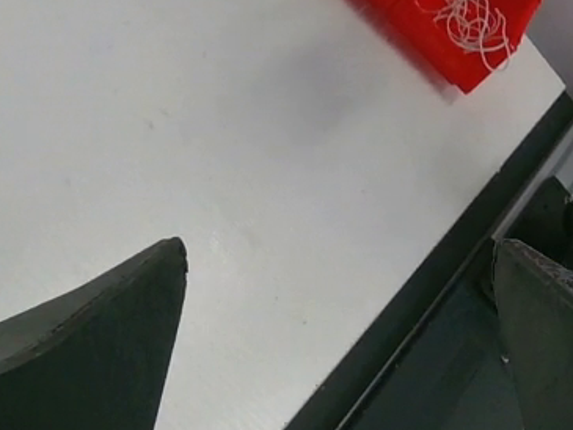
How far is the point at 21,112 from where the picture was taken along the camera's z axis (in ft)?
1.421

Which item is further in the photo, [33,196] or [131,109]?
[131,109]

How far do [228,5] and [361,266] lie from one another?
259 millimetres

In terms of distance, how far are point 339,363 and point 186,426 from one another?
12.8 cm

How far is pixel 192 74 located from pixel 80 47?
0.282ft

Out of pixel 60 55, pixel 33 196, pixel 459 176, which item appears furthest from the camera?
pixel 459 176

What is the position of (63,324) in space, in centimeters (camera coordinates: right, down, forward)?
(-3.3, 1.6, 9.6)

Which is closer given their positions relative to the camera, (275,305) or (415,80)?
(275,305)

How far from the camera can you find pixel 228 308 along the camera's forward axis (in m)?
0.455

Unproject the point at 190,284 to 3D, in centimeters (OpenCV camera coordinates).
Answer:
(-6.7, 4.9, 44.8)

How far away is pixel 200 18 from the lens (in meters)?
0.528

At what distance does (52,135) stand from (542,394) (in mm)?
396

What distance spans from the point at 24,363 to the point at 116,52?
437 mm

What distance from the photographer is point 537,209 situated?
0.637m

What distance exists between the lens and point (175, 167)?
472 mm

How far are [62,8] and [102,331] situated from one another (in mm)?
430

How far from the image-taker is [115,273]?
0.121 metres

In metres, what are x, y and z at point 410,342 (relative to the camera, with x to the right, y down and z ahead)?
(0.105, 0.107, 0.518)

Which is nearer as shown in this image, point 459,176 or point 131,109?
point 131,109

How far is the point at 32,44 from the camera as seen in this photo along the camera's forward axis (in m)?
0.452

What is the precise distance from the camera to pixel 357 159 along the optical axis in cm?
55.6

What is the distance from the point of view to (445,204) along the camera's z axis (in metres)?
0.587

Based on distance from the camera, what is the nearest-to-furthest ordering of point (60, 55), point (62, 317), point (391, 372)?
point (62, 317), point (60, 55), point (391, 372)
